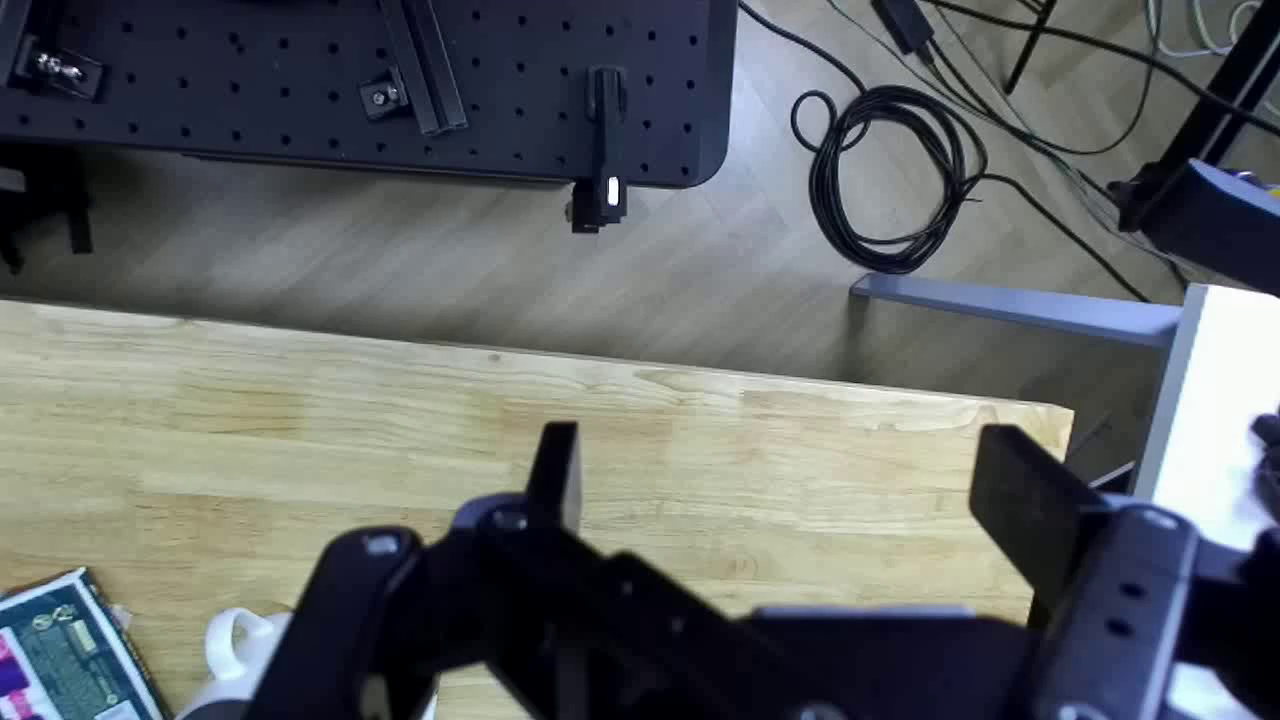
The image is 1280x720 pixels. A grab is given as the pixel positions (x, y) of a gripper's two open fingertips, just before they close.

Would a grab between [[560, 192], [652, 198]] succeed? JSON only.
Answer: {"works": true}

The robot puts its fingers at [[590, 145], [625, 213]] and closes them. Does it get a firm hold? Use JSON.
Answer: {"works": false, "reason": "slips"}

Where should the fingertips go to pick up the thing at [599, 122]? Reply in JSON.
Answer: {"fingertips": [[580, 143], [629, 148]]}

